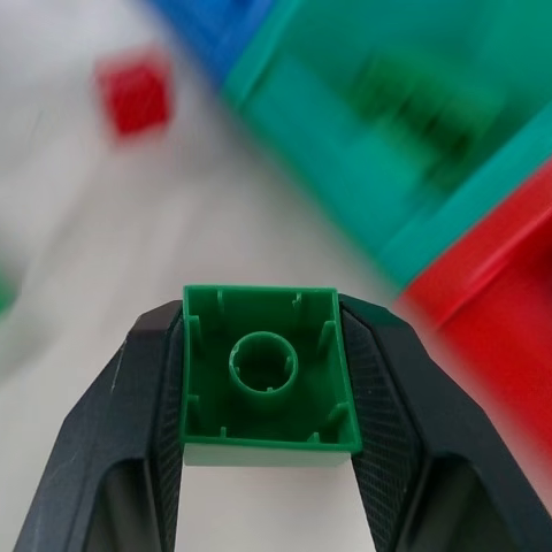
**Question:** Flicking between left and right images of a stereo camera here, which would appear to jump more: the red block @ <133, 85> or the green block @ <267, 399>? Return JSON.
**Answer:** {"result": "the green block"}

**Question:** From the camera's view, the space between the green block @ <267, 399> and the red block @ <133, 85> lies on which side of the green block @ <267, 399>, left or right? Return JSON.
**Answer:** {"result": "left"}

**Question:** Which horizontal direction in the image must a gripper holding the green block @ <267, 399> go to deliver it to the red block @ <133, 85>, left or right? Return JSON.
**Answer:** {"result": "left"}

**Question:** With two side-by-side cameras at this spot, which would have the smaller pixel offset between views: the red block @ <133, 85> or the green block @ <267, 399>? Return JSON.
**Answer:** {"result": "the red block"}

